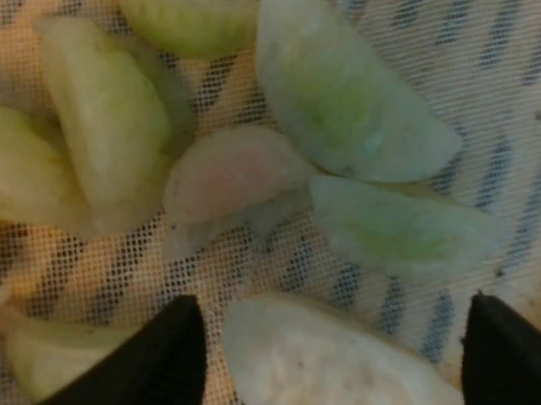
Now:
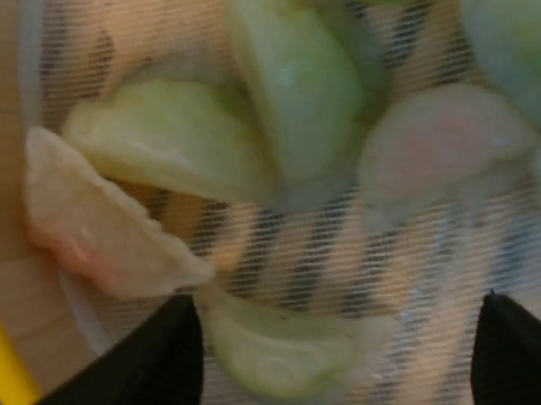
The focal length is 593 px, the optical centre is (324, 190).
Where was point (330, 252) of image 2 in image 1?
[131, 279]
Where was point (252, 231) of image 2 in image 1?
[53, 259]
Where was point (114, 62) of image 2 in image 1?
out of view
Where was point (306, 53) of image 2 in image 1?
[119, 86]
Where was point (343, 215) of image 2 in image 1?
[147, 242]
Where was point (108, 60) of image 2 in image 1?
out of view
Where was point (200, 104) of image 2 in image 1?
[9, 124]
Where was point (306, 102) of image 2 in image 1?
[117, 129]
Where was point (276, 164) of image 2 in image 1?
[83, 186]
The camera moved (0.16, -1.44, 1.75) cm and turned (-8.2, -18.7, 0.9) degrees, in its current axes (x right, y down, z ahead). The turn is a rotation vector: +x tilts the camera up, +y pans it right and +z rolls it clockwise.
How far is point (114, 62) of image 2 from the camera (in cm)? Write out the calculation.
In image 1: out of view, so can't triangulate
Estimated depth ≈ 13.2 cm
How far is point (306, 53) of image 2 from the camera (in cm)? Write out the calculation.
In image 1: (119, 86)
Lens distortion: small
With the camera's turn undone = (119, 86) rotated by (8.2, 18.7, -0.9) degrees = (315, 5)
Parallax in y = 5 − 53 = -48 px
Pixels from centre = 5 − 190 = -185 px
Depth = (focal length × move down − pixels from centre × move ahead) ÷ parallax = (593 × (-1.44) − (-185) × 1.75) ÷ (-48) = (-853.92 − (-323.75)) ÷ (-48) = -530.17 ÷ (-48) = 11.0 cm
